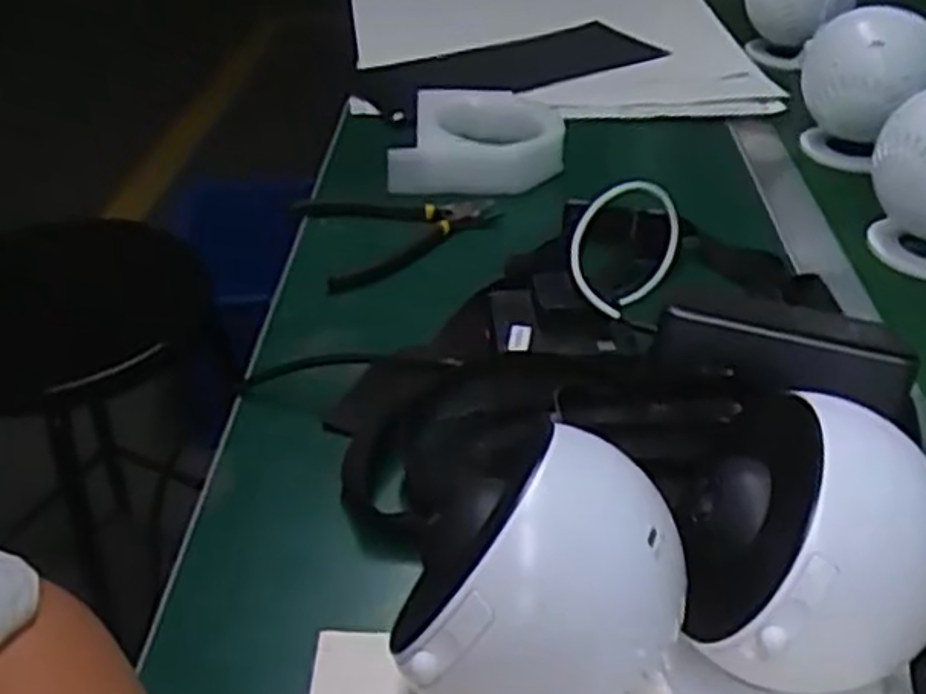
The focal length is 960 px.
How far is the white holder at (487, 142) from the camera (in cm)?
76.0
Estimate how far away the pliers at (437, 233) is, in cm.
68.4
